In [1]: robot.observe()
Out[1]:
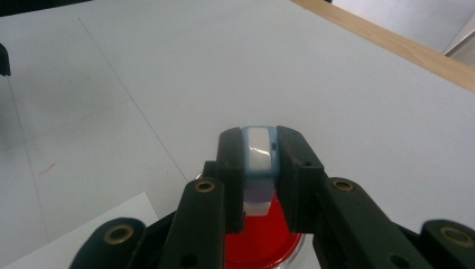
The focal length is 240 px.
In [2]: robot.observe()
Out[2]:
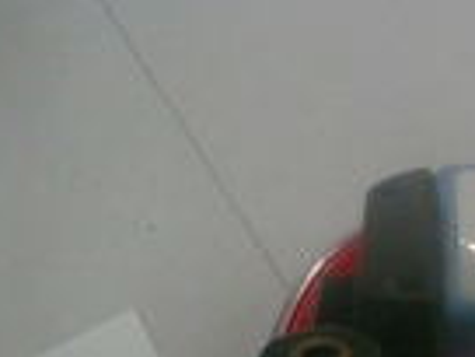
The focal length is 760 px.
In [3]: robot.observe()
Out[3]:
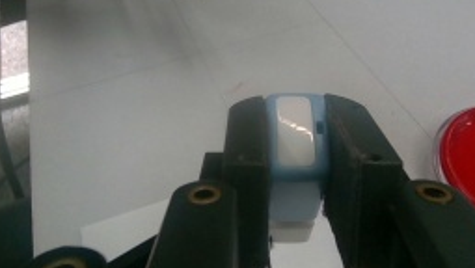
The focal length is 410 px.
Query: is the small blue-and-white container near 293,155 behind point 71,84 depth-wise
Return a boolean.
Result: false
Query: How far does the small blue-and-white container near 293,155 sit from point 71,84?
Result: 0.203 m
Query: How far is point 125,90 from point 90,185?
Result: 0.067 m
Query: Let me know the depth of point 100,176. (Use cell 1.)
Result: 0.182 m
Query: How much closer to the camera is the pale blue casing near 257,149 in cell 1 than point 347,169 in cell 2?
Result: 0.086 m
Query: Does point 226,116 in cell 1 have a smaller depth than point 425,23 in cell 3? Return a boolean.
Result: true
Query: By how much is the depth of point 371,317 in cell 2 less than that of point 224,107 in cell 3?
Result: 0.159 m
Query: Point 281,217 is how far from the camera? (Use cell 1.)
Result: 0.154 m
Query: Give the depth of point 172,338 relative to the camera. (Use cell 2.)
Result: 0.162 m
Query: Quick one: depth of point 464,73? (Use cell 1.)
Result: 0.316 m
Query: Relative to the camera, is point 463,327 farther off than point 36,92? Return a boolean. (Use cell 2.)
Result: false
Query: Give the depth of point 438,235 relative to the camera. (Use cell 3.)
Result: 0.060 m
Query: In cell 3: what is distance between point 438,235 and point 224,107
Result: 0.180 m
